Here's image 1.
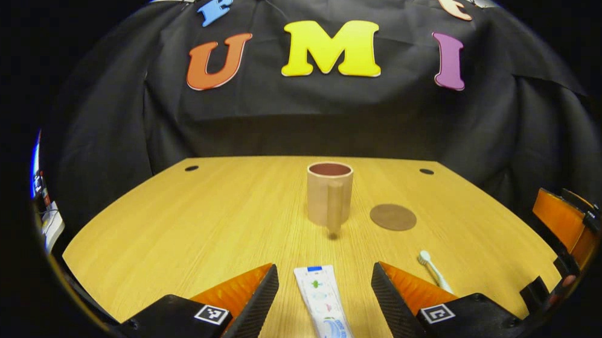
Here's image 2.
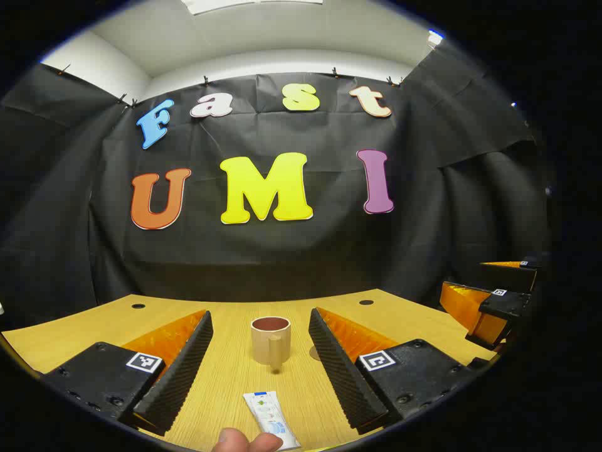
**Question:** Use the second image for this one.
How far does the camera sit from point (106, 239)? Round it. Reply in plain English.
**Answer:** Seen from the camera, point (106, 239) lies at a depth of 21 inches.

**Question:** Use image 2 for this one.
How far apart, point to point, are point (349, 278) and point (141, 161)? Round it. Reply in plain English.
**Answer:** Straight-line distance, point (349, 278) to point (141, 161): 43 inches.

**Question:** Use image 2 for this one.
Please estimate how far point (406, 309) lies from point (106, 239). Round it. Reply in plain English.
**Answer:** The 3D distance between point (406, 309) and point (106, 239) comes to 45 inches.

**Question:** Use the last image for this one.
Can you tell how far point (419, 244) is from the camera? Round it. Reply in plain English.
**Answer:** As far as I can tell, point (419, 244) is 29 inches from the camera.

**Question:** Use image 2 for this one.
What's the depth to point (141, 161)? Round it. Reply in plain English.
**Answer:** The camera sees point (141, 161) at a depth of 25 inches.

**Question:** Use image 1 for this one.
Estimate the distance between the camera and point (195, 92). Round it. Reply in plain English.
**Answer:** The depth of point (195, 92) is 25 inches.

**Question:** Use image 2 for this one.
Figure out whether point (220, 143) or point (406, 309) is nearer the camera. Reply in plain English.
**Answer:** The nearer to the camera, of point (406, 309) and point (220, 143), is point (406, 309).

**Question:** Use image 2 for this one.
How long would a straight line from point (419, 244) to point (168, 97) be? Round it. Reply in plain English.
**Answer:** Measured in 3D, the distance from point (419, 244) to point (168, 97) is 58 inches.

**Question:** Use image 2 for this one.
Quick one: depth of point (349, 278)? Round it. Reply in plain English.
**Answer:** The distance from the camera to point (349, 278) comes out to 31 inches.

